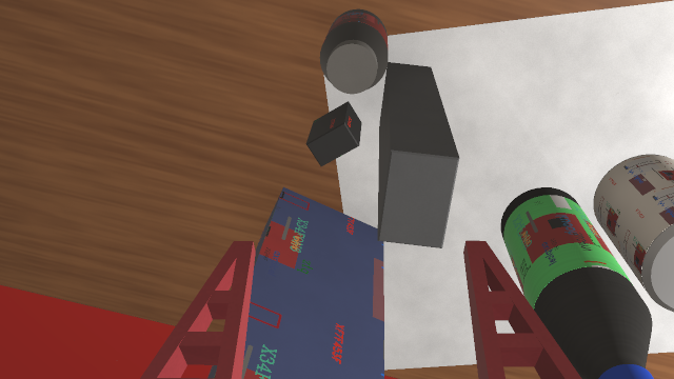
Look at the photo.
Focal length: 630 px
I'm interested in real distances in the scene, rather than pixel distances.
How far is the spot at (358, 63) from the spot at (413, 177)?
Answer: ~10.4 centimetres
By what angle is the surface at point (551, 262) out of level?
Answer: ~90 deg
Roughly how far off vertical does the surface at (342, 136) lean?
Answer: ~90 deg
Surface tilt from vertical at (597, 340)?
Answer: ~25 deg
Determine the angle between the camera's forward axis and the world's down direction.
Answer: ~24 deg
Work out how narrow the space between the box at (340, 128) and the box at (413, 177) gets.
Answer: ~1.4 centimetres
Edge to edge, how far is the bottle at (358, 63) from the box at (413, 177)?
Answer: ~0.6 centimetres
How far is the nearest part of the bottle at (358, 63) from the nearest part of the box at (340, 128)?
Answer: ~2.5 centimetres
